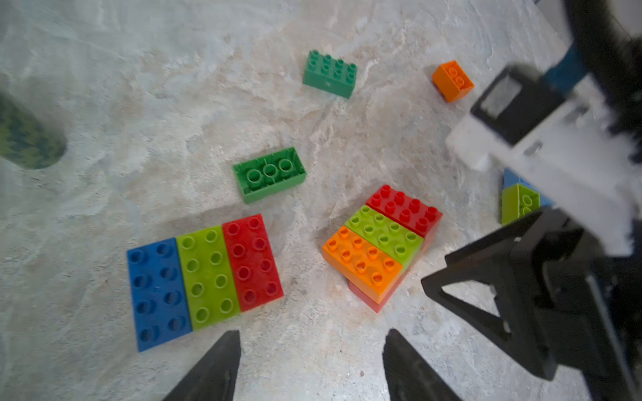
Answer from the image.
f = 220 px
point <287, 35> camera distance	29.9 cm
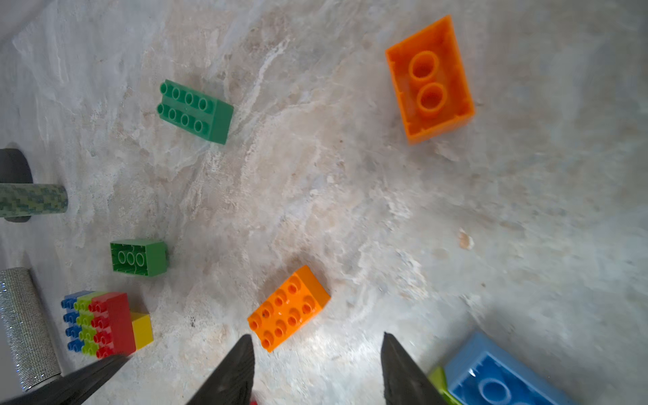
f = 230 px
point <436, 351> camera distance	15.2 cm
